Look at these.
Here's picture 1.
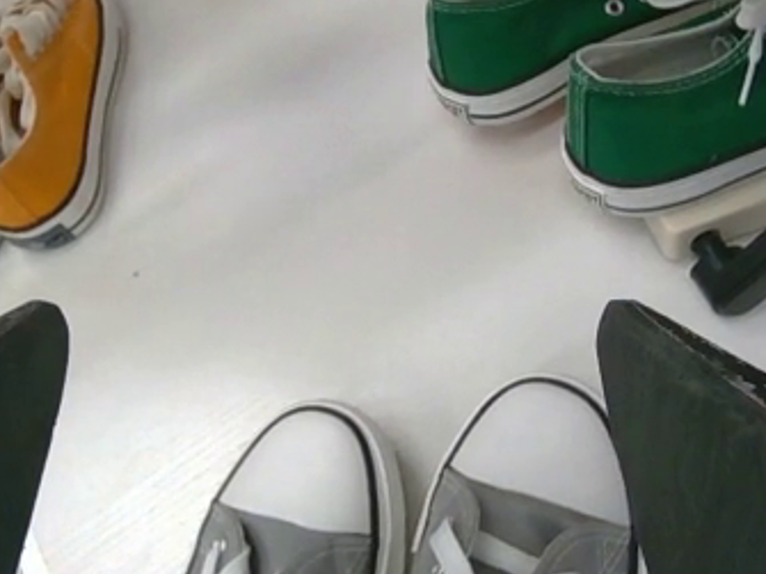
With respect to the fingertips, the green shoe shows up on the right side of the frame.
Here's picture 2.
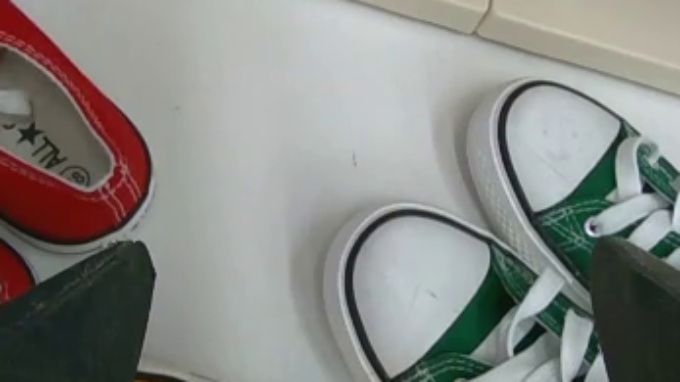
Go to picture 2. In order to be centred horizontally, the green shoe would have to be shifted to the left.
